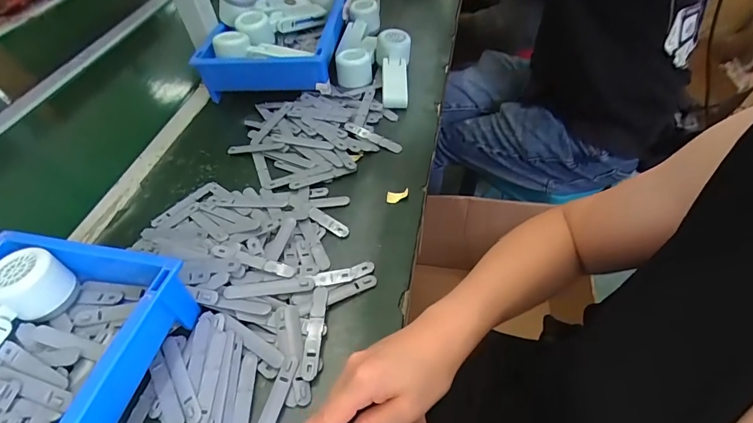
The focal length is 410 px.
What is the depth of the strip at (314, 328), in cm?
41.1
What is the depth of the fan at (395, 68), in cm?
69.2
